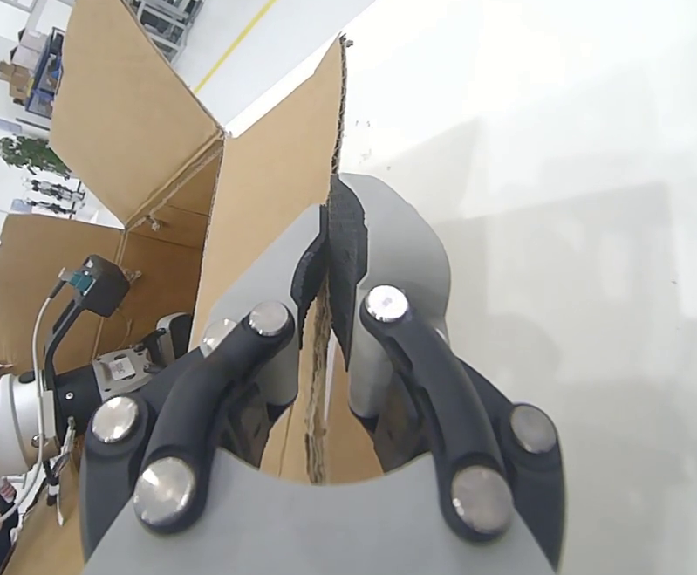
Is the surface at (429, 216) located more distant from the camera compared to the surface at (618, 266)?
yep
Not the pixel distance, the real one: how far is the surface at (429, 216) from the surface at (618, 266)?
~0.134 metres
What's the length of the vector from the surface at (641, 554) to the surface at (299, 13)?
~2.462 metres
Please give distance of the surface at (140, 349) from the surface at (597, 482).
~0.390 metres
Which is closer: the surface at (641, 554), the surface at (299, 13)?
the surface at (641, 554)
